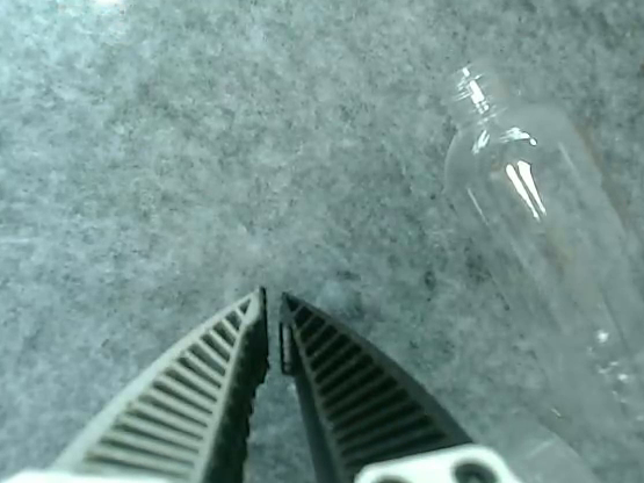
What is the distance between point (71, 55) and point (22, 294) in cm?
6.4

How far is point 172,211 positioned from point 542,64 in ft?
0.43

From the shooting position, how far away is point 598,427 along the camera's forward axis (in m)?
0.16

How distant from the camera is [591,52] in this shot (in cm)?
18.3

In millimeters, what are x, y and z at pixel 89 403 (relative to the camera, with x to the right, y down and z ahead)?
(-57, 40, 128)

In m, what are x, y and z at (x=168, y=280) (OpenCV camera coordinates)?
(-0.040, 0.010, 0.137)

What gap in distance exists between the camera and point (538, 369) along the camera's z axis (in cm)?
15.7

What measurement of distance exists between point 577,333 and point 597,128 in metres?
0.07

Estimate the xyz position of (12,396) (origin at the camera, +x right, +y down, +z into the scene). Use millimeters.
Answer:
(-74, 37, 124)

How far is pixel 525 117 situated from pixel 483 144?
1.8 cm

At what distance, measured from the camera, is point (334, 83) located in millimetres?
158

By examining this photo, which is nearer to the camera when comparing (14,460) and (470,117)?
(14,460)

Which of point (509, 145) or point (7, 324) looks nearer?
point (7, 324)

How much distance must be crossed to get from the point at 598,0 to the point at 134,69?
0.16 meters

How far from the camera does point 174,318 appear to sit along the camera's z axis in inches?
5.33

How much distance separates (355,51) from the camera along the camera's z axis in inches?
6.37

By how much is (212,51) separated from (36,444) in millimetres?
112

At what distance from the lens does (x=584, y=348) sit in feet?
0.53

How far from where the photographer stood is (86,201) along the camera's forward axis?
0.14 meters

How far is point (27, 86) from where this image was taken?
0.453 ft

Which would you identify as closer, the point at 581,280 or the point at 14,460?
the point at 14,460
